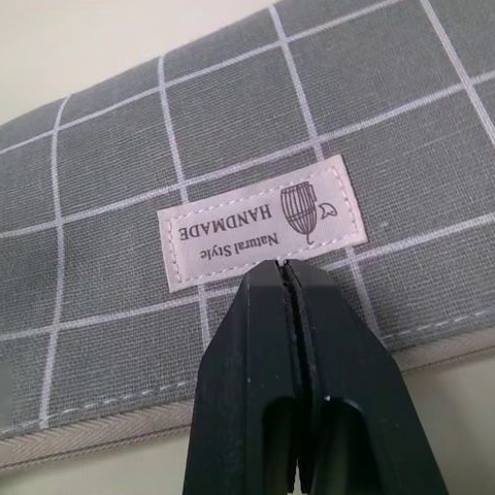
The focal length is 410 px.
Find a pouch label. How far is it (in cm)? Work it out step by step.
Location: (262, 222)
Opposite edges: (162, 252), (355, 197)
Size in the image = √((355 − 162)² + (252 − 197)²) = 201 px
Real size ≈ 5.3 cm
Depth = focal length × real size ÷ size in the image = 410 × 5.3 ÷ 201 = 10.8 cm
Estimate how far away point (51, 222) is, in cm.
12.8
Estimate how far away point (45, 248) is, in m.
0.125
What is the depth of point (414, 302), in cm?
8.8
